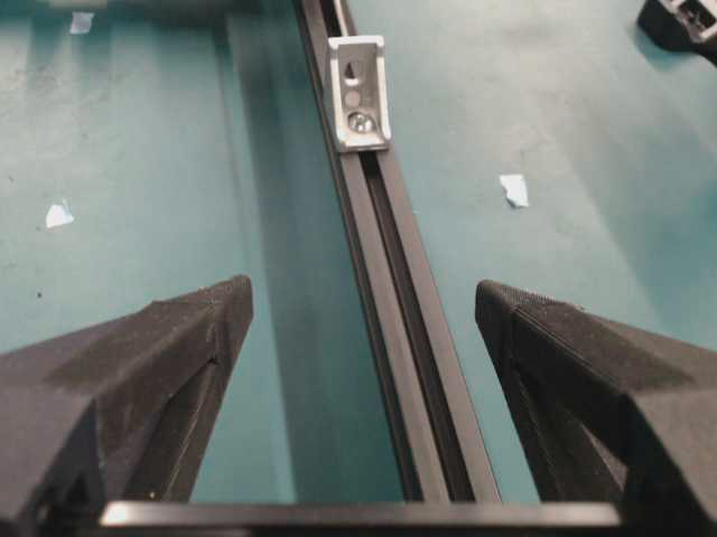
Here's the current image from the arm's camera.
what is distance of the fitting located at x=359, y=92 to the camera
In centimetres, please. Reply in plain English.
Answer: The fitting located at x=359, y=92 appears at a camera distance of 25.3 centimeters.
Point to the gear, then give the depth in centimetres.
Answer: I'd need a view that shows the gear, and this one doesn't.
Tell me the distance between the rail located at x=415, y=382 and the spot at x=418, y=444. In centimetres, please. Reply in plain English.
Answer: distance from the rail located at x=415, y=382 to the spot at x=418, y=444 is roughly 1.8 centimeters
